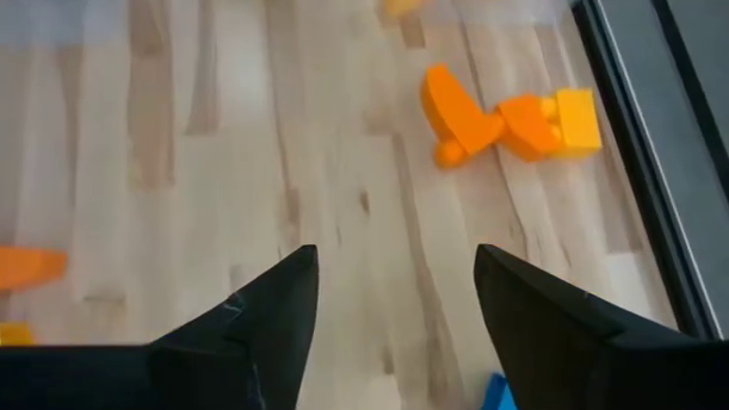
Prompt: Tell me which of the spot at pixel (x=51, y=17) and the spot at pixel (x=502, y=325) sits nearer to the lens.
Response: The spot at pixel (x=502, y=325)

Prompt: how far past the spot at pixel (x=548, y=340) is the spot at pixel (x=73, y=272), depth-wise
A rough figure will do.
Response: 26 centimetres

Prompt: How far is the spot at pixel (x=619, y=150) located from the spot at pixel (x=548, y=340)? A rough figure will do.
Response: 42 centimetres

Prompt: What's the distance from my viewpoint to the spot at pixel (x=306, y=45)? A rough figure will do.
Response: 41 centimetres

Prompt: How far away from the viewer does the spot at pixel (x=251, y=222) sit? A rough figure will do.
Response: 36 centimetres

